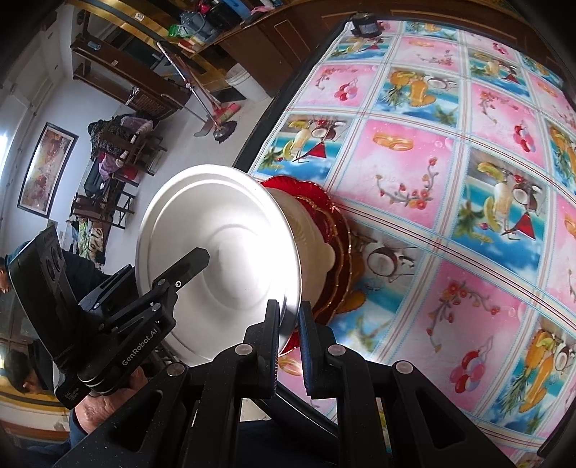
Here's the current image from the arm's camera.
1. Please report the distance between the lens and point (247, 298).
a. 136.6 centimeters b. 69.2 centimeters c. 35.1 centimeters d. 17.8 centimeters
d. 17.8 centimeters
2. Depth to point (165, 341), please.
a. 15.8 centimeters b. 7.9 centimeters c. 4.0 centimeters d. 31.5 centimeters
a. 15.8 centimeters
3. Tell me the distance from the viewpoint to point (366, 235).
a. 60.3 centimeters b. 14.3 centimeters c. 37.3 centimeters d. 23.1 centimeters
d. 23.1 centimeters
